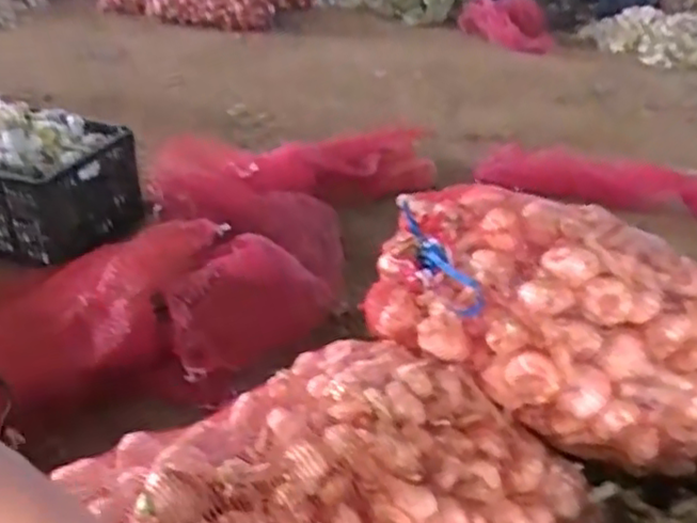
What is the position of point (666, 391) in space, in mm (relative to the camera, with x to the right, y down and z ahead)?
(346, 142, 773)

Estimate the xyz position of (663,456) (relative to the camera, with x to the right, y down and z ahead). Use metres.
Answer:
(0.362, 0.225, 0.816)

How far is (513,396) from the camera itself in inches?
30.88

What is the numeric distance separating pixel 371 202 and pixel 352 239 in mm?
99

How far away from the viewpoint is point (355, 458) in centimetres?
64.6

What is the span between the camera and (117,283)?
1.077 metres

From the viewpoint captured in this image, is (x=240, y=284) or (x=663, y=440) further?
(x=240, y=284)

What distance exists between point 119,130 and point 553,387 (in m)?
0.956

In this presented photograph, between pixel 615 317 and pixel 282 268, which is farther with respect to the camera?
pixel 282 268

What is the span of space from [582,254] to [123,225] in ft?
3.153

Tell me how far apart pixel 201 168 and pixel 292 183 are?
21.2cm

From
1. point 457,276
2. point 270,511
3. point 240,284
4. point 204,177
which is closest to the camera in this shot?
point 270,511

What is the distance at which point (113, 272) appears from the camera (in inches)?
42.44

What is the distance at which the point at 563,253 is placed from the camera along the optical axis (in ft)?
2.582

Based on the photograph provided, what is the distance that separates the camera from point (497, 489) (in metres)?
0.687

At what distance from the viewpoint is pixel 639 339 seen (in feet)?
2.557

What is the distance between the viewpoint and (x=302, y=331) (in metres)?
1.238

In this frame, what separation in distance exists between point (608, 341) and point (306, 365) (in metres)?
0.349

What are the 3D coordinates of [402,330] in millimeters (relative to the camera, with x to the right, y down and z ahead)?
(70, 89, 904)

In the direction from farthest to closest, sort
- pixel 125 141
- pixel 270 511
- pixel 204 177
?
pixel 204 177 > pixel 125 141 > pixel 270 511

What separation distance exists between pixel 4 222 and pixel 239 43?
1.437m

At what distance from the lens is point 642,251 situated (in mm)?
869
